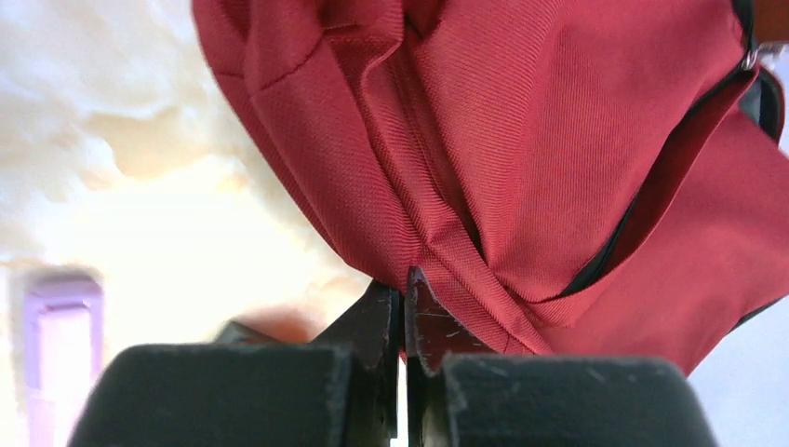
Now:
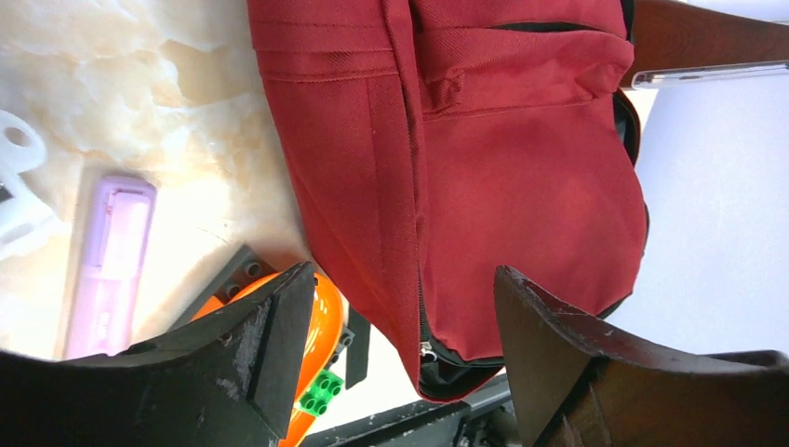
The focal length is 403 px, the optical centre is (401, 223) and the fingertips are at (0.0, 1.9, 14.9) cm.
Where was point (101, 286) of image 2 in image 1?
[46, 406]
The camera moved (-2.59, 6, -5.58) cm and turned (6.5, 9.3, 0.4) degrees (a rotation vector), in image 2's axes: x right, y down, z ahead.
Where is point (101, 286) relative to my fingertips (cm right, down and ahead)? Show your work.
In image 1: (46, 406)
Lens distortion: small
Corrected for the turn = (46, 406) rotated by (-6.5, -9.3, -0.4) degrees = (-123, 511)
Shift in y = 511 − 286 = 225 px
Pixels from centre = 511 − 223 = 288 px
Depth = (focal length × move down − pixels from centre × move ahead) / shift = (403 × 6 − 288 × (-5.58)) / 225 = (2418 − (-1607.04)) / 225 = 4025.04 / 225 = 17.9 cm
Right of the camera ≈ -13.5 cm
Down from the camera ≈ 2.8 cm
Offset = (right, down, depth) − fingertips = (-13.5, 2.8, 17.9) − (0.0, 1.9, 14.9) = (-13.5, 0.9, 3.0) cm
Between the fingers? no
